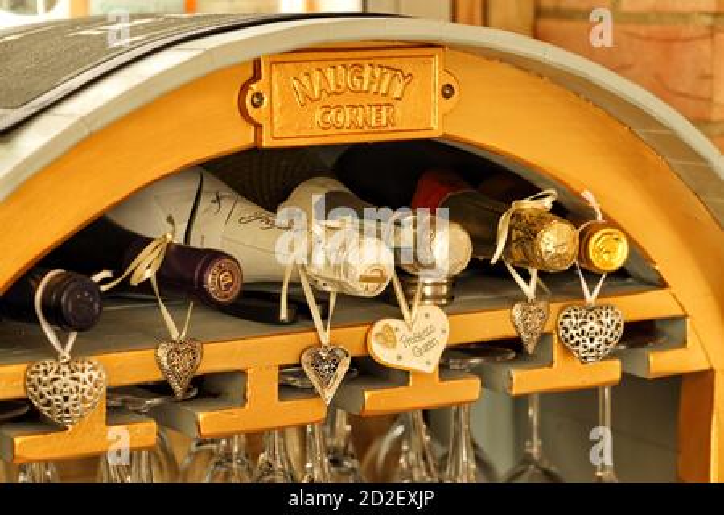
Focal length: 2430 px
[INFO] the white ribbon @ (578, 267) to the decorative metal heart @ (65, 388) straight line: 0.39 m
[INFO] direct distance the ribbon loop @ (148, 272)–the wine glass @ (460, 419): 0.38 m
[INFO] measured distance the hanging ornament @ (177, 343) to the wine bottle @ (250, 232): 0.15 m
[INFO] sensor-to-ribbon loop @ (148, 272) distance: 1.57 m
[INFO] 3D dist point (279, 359) to point (533, 316): 0.19 m
[INFO] deeper object, the wine glass @ (460, 419) vs the hanging ornament @ (177, 343): the wine glass
